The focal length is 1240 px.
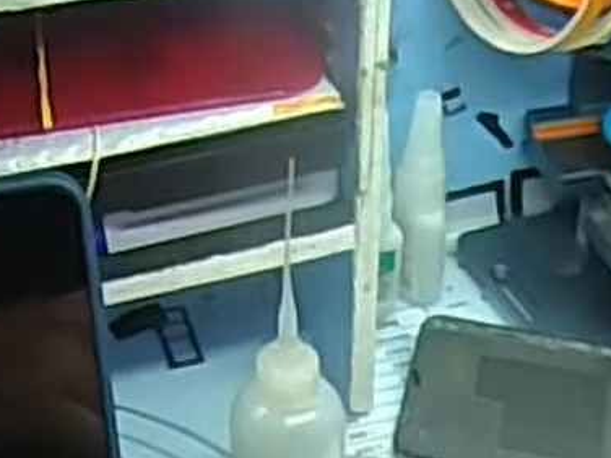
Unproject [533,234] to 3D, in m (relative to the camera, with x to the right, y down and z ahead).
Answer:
(0.107, 0.003, 0.585)

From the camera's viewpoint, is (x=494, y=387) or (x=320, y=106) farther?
(x=494, y=387)

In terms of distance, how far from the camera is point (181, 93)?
1.417 ft

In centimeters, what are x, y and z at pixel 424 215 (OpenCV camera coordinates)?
(5.0, -0.6, 52.4)

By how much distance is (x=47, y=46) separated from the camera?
41.8cm

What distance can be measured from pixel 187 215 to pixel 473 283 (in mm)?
183

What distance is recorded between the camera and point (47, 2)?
13.91 inches

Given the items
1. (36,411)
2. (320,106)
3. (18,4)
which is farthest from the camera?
(36,411)

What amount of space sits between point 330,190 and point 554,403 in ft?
0.418

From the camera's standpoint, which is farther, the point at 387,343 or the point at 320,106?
the point at 387,343

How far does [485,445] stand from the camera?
47.9 cm

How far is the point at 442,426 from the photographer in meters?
0.487

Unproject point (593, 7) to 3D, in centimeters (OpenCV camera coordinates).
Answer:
(10.5, -8.1, 44.9)

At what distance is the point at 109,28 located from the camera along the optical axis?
1.430 ft

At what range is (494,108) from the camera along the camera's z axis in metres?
0.561

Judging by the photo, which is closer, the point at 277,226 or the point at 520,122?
the point at 277,226

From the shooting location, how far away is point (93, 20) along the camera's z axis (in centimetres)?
43.4

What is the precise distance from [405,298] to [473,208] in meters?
0.066

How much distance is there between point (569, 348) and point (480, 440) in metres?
0.059

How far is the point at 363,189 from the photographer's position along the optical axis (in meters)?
0.433

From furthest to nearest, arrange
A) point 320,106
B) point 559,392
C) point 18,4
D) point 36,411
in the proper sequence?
1. point 36,411
2. point 559,392
3. point 320,106
4. point 18,4

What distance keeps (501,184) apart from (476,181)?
12 mm
